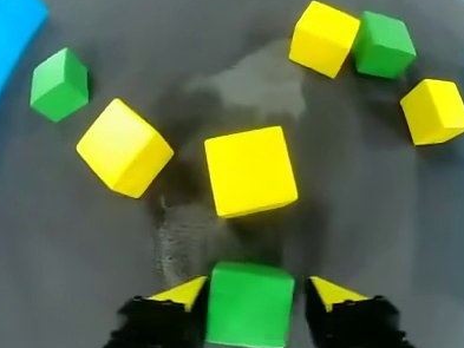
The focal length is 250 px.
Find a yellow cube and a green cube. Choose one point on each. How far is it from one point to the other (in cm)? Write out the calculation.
Yellow cube: pixel (250, 169), depth ≈ 8.7 cm
Green cube: pixel (250, 307), depth ≈ 8.6 cm
Difference across the image ≈ 5.1 cm
Depth difference = 8.7 - 8.6 = 0.1 cm
Total distance = √(difference across the image² + depth difference²) = √(5.1² + 0.1²) = 5.1 cm
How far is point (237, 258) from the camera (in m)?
0.111
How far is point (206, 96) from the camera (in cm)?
12.2
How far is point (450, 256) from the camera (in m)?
0.118
